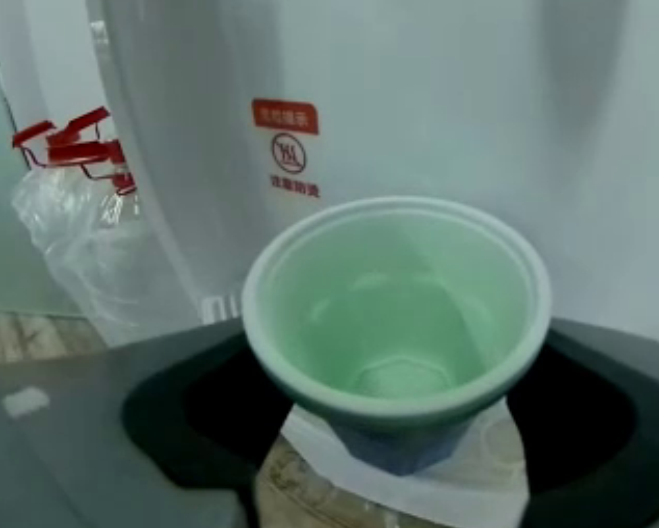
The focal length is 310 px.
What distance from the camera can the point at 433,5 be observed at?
0.206ft

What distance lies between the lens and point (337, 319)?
0.10 metres

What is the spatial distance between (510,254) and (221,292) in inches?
7.03

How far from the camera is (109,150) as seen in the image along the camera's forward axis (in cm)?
31.6

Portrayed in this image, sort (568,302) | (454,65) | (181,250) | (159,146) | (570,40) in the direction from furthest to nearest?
(181,250) → (159,146) → (568,302) → (454,65) → (570,40)

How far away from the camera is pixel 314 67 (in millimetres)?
96

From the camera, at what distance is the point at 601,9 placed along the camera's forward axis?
1.61 inches

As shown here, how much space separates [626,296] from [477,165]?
0.08 metres

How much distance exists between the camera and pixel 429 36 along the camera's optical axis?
7.0cm

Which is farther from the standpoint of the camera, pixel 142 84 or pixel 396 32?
pixel 142 84

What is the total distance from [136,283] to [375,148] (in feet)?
1.20

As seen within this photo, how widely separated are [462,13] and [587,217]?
75 millimetres

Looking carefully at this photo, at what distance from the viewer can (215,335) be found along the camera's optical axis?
79 mm

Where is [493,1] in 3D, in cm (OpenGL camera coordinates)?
(4.1, 6.6, -5.4)

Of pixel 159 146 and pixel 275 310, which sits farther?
pixel 159 146

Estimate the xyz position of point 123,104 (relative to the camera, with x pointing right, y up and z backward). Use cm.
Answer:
(-10.8, 7.1, -13.6)

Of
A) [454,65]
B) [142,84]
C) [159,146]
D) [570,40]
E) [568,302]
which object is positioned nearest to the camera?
[570,40]

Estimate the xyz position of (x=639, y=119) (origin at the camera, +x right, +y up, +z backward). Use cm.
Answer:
(8.3, 3.3, -5.3)

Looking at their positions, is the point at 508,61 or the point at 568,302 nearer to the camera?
the point at 508,61

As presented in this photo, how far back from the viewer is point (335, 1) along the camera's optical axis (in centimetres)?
7.6

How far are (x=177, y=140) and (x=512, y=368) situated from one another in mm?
165

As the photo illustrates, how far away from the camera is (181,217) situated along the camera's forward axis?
0.18 m

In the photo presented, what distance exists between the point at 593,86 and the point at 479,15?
0.125ft
